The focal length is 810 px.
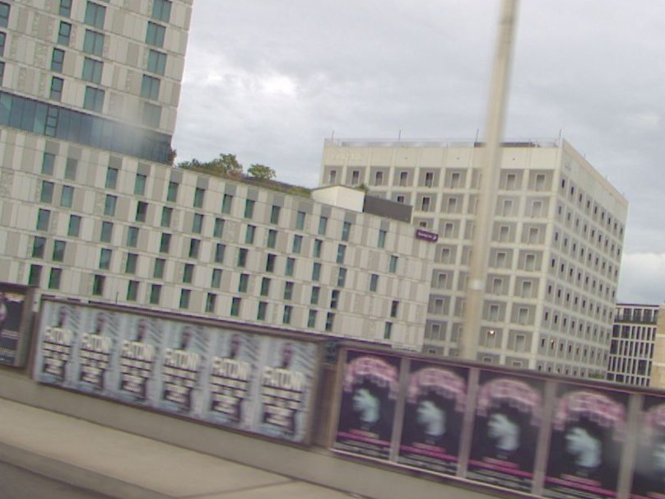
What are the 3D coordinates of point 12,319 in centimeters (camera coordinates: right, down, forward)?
(-360, 77, 937)

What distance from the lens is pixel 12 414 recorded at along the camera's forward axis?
333 inches

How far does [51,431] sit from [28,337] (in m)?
1.80

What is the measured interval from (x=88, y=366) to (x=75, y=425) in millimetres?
629

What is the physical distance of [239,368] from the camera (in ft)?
24.5

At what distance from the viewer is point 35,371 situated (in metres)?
9.01

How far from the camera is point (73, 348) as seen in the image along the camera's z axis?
872 centimetres

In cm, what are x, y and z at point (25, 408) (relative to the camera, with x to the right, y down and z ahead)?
(-335, 168, 900)

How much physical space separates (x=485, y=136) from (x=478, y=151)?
0.13 metres

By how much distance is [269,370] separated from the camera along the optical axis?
729 centimetres

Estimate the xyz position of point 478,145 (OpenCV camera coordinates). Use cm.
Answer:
(125, -84, 693)

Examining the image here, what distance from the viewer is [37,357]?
29.7 feet

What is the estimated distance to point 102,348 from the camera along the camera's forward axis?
8.49m

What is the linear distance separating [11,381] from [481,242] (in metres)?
5.73

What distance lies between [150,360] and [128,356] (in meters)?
0.30

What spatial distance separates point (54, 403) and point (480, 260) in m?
4.94

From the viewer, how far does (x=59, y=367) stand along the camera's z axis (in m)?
8.82

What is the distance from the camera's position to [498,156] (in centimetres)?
687
